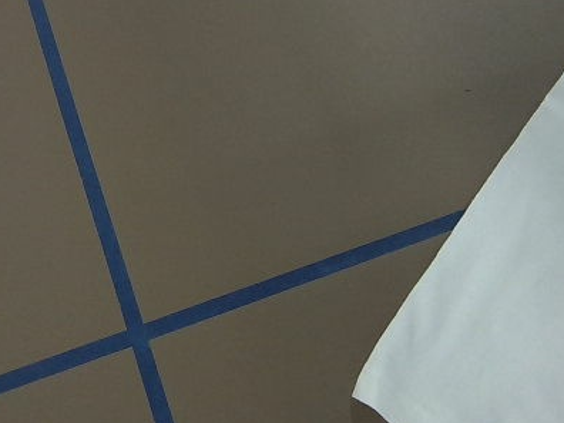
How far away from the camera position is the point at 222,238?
41.0cm

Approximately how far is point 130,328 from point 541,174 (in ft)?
0.918

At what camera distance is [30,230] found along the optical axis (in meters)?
0.398

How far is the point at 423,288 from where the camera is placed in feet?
1.358

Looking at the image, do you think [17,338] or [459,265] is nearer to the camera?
[17,338]

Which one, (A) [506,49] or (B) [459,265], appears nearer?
(B) [459,265]

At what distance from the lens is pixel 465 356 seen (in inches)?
15.92

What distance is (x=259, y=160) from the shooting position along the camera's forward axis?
1.402ft

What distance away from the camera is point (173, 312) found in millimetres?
394

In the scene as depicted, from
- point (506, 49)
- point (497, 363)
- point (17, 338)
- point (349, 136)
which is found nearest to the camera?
point (17, 338)

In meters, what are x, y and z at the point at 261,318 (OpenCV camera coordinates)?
(-0.013, 0.064, 0.400)

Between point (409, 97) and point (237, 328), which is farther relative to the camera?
point (409, 97)

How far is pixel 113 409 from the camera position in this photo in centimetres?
37.6

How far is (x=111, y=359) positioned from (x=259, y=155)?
155mm

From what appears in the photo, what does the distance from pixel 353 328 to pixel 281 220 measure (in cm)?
7.8

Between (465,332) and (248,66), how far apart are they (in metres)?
0.218

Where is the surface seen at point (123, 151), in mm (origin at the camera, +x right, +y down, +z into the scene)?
(-102, -38, 419)

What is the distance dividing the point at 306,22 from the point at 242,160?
11.3cm

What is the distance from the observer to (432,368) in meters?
0.400

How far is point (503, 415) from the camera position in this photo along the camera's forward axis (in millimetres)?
397

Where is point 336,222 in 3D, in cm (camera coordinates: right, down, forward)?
(3.4, 0.7, 42.1)

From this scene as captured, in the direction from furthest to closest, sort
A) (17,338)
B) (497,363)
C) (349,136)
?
(349,136) > (497,363) > (17,338)

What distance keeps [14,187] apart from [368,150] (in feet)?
0.745
